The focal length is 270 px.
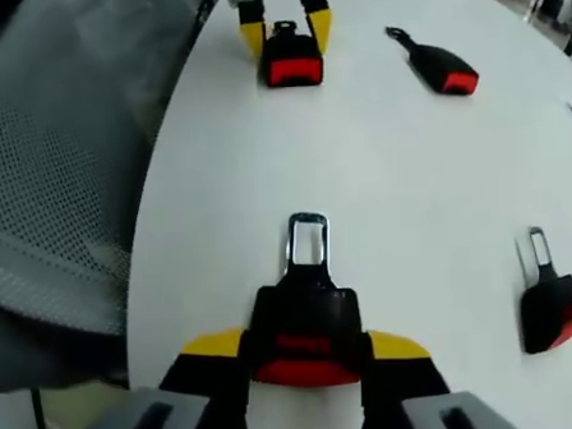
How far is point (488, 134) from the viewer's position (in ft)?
0.62

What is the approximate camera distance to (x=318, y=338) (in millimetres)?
106

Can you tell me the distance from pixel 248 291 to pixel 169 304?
0.05 m

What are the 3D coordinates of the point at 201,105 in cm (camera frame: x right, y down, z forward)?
(-7.4, -9.5, 21.3)

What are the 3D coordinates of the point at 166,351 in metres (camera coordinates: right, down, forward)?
(-0.065, 0.074, 0.123)

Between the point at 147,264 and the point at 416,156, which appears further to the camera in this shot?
the point at 416,156

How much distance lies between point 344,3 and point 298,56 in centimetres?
28.9

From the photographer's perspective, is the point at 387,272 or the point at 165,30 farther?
the point at 165,30

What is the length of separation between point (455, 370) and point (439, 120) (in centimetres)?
19.4

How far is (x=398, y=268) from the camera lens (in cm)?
14.0

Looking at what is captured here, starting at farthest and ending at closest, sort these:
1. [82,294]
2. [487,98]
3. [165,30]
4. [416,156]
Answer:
[165,30] → [487,98] → [416,156] → [82,294]

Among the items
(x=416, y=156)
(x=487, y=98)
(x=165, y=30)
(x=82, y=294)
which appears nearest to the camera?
(x=82, y=294)

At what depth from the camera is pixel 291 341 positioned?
10.6cm

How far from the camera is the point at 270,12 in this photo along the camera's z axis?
32.4 centimetres

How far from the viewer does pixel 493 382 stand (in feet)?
0.33

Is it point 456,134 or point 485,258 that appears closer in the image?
point 485,258

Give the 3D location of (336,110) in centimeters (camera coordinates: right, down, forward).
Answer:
(4.0, -8.3, 20.1)

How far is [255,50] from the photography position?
220 millimetres

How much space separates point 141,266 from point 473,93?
329 millimetres

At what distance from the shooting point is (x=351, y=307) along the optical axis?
12.0 cm

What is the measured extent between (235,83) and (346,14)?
240 millimetres

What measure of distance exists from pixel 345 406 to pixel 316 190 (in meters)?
0.12

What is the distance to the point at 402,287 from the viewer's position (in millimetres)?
135
